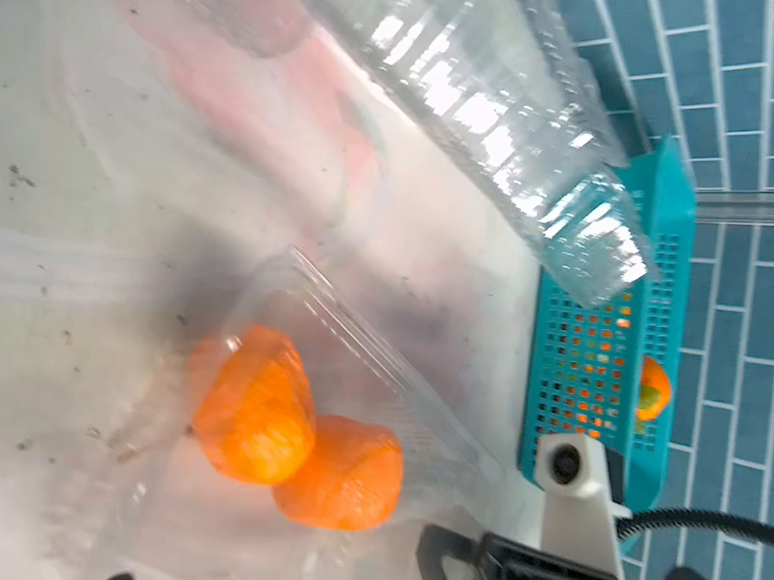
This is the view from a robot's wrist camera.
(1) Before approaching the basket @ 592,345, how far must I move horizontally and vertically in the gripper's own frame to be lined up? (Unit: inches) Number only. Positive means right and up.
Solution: 6.8, -7.2
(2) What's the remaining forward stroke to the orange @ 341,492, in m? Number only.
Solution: 0.084
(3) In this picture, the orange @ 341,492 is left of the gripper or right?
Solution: left
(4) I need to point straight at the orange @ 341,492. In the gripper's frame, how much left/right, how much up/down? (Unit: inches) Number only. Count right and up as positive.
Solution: -0.9, -2.9
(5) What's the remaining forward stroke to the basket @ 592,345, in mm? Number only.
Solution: 338
